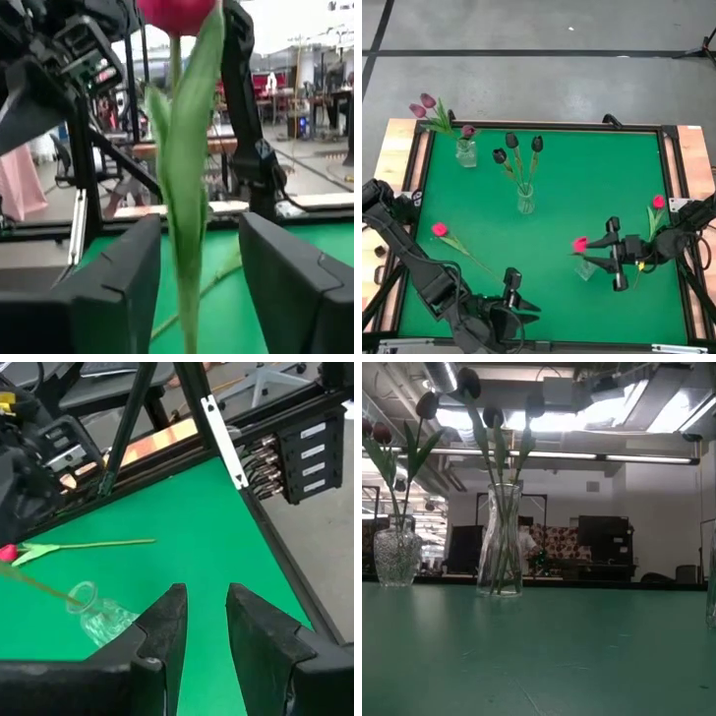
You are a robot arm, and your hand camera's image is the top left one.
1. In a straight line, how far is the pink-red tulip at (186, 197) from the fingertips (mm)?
12mm
